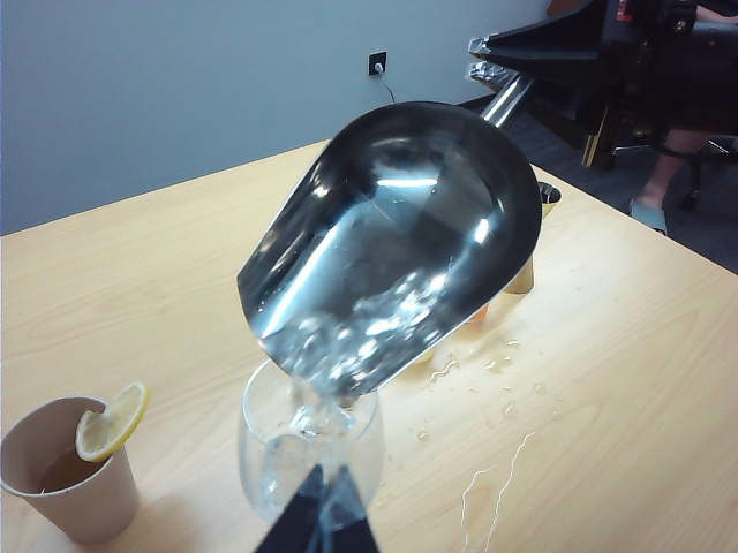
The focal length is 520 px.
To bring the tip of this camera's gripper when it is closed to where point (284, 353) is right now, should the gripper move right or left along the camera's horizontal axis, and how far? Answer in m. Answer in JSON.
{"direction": "left", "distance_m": 0.036}

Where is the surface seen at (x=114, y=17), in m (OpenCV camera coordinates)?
(-0.765, -0.755, 1.521)

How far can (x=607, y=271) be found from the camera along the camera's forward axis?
0.655 metres

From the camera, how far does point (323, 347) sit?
0.815 ft

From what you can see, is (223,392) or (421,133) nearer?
(421,133)

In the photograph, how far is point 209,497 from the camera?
41.3 cm

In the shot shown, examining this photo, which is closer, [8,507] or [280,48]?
[8,507]

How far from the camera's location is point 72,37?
1.480m

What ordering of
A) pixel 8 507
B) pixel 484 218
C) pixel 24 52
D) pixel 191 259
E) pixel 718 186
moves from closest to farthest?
pixel 484 218, pixel 8 507, pixel 191 259, pixel 24 52, pixel 718 186

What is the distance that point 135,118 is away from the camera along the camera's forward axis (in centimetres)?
172.5

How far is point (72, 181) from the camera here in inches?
67.40

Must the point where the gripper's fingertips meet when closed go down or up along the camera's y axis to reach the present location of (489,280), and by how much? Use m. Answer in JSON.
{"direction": "up", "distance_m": 0.037}

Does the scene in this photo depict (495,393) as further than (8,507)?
Yes

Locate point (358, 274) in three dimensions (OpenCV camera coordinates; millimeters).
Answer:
(-10, -2, 261)

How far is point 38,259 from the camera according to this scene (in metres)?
0.609

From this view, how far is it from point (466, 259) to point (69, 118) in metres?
1.723

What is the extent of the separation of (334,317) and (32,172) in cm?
175.9

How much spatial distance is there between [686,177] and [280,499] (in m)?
2.715

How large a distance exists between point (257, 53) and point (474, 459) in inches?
70.57

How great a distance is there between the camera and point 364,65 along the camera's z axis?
2.229 m

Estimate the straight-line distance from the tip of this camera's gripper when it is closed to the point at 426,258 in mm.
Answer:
181

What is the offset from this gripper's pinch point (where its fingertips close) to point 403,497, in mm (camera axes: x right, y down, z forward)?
(29, 139, 328)

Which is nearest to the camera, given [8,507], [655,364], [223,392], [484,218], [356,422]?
[356,422]

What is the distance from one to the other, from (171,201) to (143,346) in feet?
0.863

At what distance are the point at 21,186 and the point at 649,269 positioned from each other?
175.7cm

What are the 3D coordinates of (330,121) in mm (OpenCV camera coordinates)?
(-210, -680, 2272)

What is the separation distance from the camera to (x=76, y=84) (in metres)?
1.557
